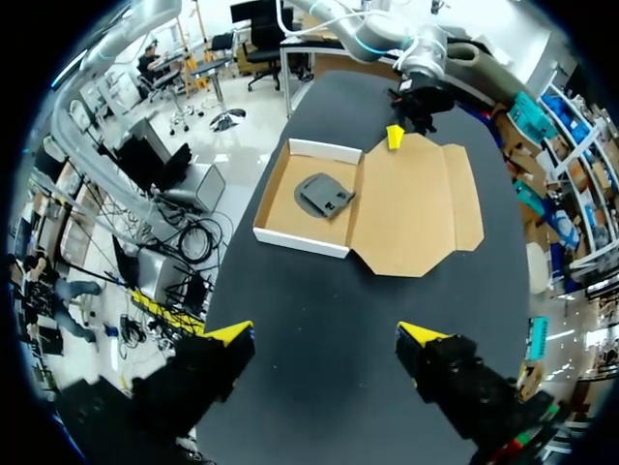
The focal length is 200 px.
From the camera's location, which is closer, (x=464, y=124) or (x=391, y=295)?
(x=391, y=295)

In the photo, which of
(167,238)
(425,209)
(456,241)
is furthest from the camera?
(167,238)

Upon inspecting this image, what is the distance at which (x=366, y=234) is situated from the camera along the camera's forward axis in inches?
11.08

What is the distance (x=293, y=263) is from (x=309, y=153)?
21.4 cm

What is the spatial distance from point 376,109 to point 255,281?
526mm

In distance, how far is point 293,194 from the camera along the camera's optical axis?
34.8 cm

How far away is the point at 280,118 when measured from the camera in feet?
4.850

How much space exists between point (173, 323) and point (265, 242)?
1067mm

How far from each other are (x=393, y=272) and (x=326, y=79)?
65.6 cm

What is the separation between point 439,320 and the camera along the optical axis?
0.289 metres

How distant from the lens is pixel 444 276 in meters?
0.313

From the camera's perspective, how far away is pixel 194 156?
1.360 metres

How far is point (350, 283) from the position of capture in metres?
0.306

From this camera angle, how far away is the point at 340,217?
338 millimetres

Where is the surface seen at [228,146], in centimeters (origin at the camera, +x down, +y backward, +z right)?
(-82.1, -137.6, -76.6)

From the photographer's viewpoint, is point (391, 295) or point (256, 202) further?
point (256, 202)

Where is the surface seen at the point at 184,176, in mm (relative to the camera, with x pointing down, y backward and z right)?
(-389, -874, -760)

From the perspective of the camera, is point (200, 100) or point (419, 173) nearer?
point (419, 173)

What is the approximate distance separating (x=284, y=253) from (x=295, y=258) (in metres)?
0.019

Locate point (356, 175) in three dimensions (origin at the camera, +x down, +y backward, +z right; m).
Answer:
(-0.134, -0.359, 0.063)

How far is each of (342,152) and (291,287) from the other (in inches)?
10.05

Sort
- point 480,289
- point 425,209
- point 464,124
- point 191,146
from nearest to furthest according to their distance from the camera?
point 425,209 < point 480,289 < point 464,124 < point 191,146

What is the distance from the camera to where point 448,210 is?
0.784 ft
